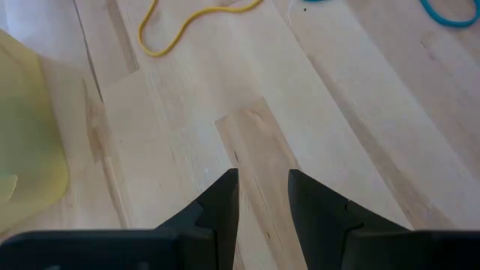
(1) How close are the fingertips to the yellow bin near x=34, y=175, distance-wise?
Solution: 17.8 cm
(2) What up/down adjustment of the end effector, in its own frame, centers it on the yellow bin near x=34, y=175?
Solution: down 3.2 cm
